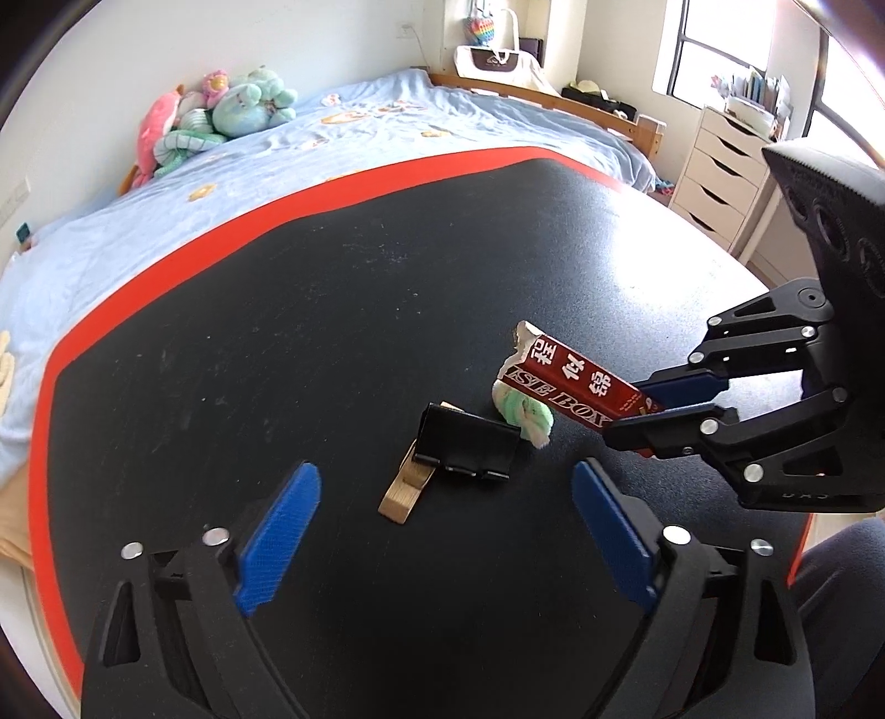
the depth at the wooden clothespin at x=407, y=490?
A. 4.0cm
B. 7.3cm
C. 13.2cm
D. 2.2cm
C
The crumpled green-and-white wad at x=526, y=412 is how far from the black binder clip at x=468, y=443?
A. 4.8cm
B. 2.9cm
B
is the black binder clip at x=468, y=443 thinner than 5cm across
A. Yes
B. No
A
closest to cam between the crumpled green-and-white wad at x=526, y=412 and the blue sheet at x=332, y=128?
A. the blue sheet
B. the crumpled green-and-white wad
B
